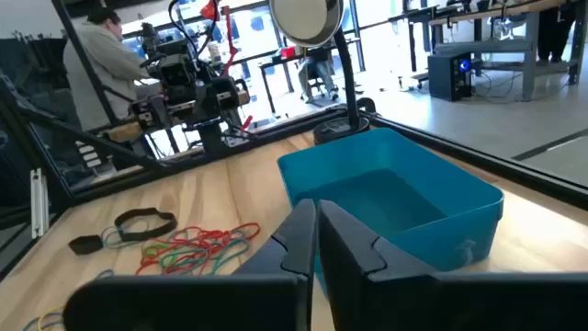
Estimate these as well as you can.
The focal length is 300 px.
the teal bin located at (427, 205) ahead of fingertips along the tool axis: 24.2 cm.
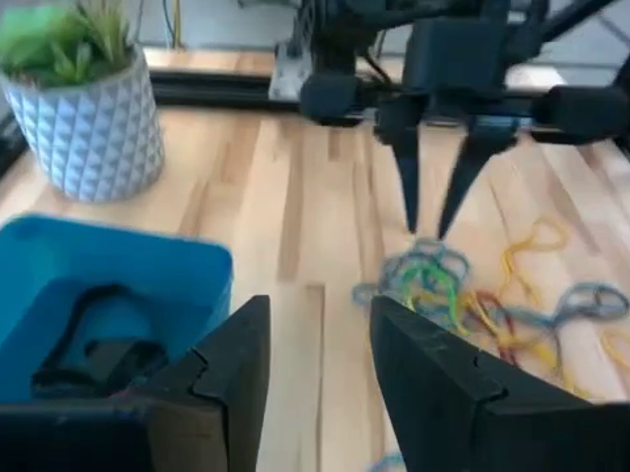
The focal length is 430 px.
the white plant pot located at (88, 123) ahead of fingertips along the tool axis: 29.3 cm.
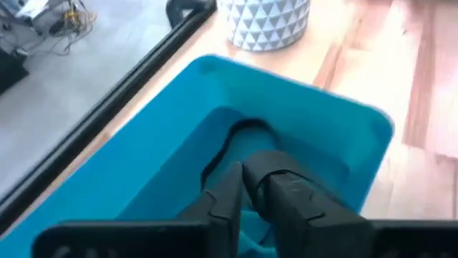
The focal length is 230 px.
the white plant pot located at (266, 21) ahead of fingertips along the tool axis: 22.3 cm.
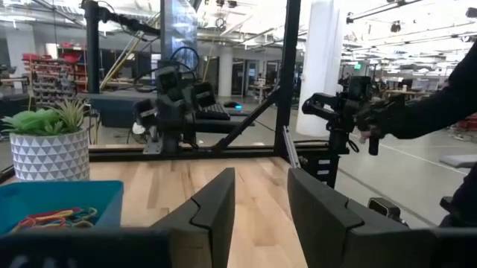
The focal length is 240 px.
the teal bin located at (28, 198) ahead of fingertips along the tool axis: 19.6 cm.
